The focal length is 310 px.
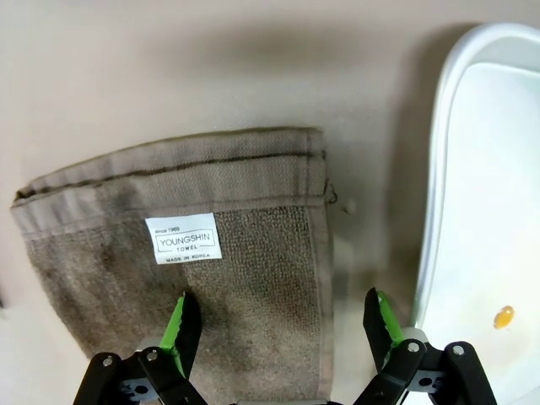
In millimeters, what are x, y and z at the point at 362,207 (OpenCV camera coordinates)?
(41, 0, 133)

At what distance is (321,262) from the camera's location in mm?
134

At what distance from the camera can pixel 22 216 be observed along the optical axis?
0.12 meters

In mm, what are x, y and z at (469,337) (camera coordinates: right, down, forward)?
(135, 87, 165)

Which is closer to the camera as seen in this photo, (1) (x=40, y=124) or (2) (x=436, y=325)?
(1) (x=40, y=124)

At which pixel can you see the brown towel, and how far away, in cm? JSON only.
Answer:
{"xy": [212, 262], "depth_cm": 13.4}

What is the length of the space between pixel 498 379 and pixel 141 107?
33.5cm

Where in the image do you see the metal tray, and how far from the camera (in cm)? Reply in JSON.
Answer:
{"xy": [432, 203], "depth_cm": 10.4}

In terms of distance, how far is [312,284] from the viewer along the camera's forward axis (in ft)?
0.46

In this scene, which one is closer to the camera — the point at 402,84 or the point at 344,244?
the point at 402,84

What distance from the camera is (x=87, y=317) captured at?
0.15 metres

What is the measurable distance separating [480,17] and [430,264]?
0.12 meters

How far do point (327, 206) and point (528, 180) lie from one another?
11.7 cm

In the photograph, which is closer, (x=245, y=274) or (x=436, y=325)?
(x=245, y=274)

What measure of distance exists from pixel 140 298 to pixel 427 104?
6.47 inches

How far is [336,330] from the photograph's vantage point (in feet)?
0.52

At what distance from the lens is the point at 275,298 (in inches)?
5.57

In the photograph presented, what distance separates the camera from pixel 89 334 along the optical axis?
0.511ft

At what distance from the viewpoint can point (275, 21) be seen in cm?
10.5
